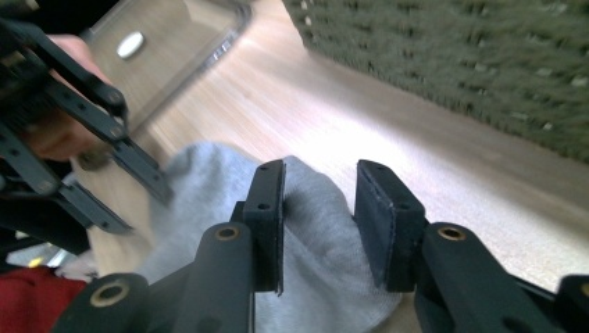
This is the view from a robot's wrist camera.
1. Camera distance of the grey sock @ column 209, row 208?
17.1 centimetres
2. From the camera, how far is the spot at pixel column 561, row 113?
9.7 centimetres
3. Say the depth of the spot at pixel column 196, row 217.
17.1 centimetres
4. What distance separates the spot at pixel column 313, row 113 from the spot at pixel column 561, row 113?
10.9 centimetres
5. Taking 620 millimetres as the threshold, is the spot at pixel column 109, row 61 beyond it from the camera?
no
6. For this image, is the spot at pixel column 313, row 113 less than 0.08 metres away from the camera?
no
